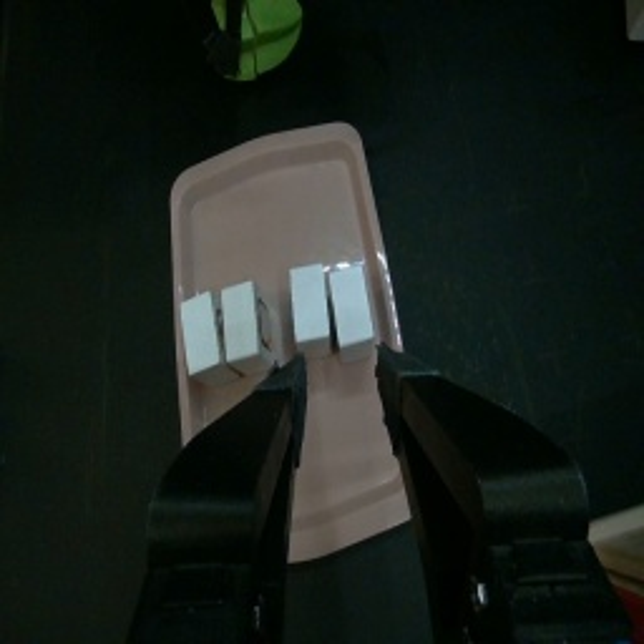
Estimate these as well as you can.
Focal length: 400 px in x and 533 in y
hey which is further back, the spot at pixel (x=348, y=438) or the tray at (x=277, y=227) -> tray at (x=277, y=227)
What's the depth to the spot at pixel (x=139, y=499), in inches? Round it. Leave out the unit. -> 10
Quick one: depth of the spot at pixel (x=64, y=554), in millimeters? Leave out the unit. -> 248
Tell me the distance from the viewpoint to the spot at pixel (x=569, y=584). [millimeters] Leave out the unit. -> 66
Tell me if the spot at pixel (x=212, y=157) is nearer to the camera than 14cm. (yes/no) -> No
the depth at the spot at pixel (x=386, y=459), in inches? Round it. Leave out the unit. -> 10
